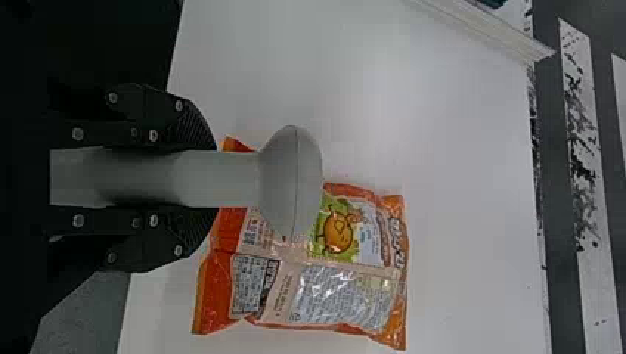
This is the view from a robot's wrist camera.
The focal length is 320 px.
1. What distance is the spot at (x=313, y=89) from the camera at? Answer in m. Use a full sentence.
The distance from the camera to the spot at (x=313, y=89) is 0.39 meters.
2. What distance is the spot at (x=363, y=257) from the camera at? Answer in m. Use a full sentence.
The distance from the camera to the spot at (x=363, y=257) is 0.31 meters.
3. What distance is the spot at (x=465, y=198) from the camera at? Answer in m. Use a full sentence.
The distance from the camera to the spot at (x=465, y=198) is 0.48 meters.
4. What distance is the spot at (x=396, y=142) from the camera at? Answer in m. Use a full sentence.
The distance from the camera to the spot at (x=396, y=142) is 0.44 meters.
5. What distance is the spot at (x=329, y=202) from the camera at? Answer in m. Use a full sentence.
The distance from the camera to the spot at (x=329, y=202) is 0.31 meters.
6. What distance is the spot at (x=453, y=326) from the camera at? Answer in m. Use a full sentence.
The distance from the camera to the spot at (x=453, y=326) is 0.43 meters.
